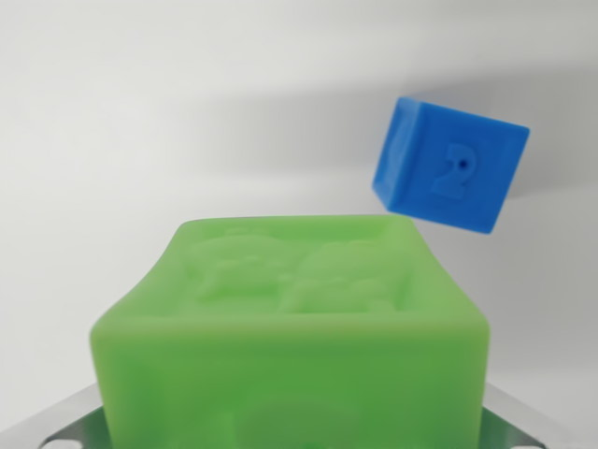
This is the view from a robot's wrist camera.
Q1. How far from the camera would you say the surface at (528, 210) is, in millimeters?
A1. 285

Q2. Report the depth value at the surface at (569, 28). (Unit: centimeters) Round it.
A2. 26

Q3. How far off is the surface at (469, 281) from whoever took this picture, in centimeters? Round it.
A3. 30

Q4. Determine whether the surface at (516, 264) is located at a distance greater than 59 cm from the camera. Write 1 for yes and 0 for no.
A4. 0

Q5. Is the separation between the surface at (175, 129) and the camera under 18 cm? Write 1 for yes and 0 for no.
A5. 0

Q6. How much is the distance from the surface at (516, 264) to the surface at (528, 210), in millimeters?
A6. 35

